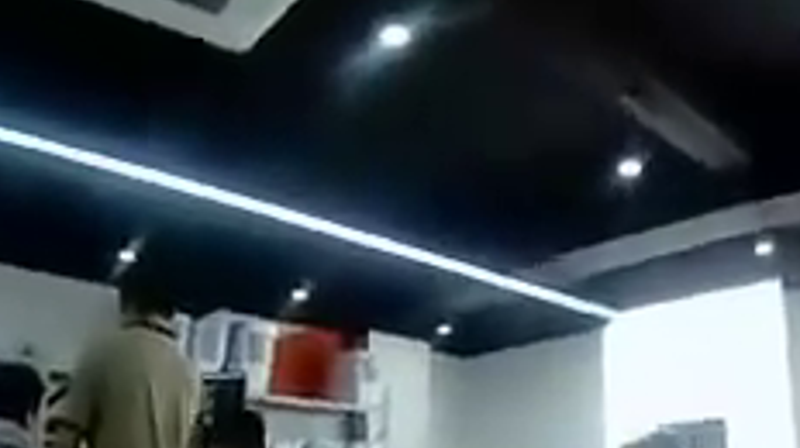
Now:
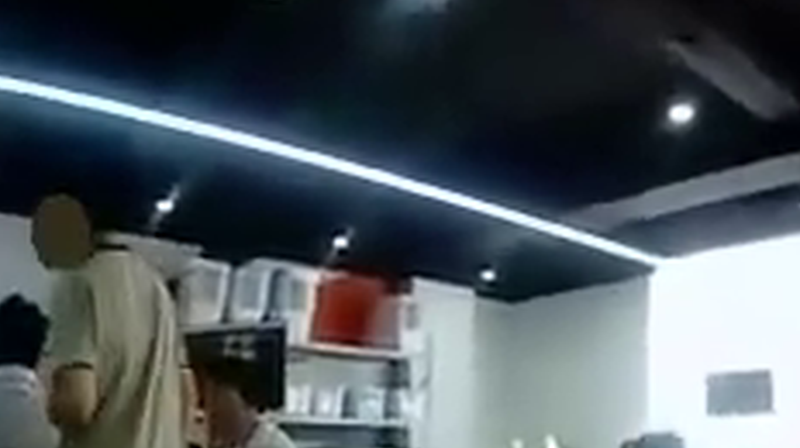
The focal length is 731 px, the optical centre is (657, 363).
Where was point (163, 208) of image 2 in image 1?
[126, 258]
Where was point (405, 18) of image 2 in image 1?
[364, 75]
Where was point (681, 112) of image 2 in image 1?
[630, 166]
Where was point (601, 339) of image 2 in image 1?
[556, 391]
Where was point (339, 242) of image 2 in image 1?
[298, 296]
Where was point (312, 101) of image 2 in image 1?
[271, 154]
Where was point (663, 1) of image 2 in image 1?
[613, 57]
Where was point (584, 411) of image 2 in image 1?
out of view
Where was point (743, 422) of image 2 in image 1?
out of view
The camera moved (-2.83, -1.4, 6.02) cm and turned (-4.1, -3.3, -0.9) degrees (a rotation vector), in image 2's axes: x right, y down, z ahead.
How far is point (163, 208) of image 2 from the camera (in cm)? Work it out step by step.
In image 1: (126, 258)
Lens distortion: too large to triangulate
Estimated depth ~ 405.9 cm
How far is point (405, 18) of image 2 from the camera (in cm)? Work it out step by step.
In image 1: (364, 75)
Lens distortion: too large to triangulate
Estimated depth ~ 285.0 cm
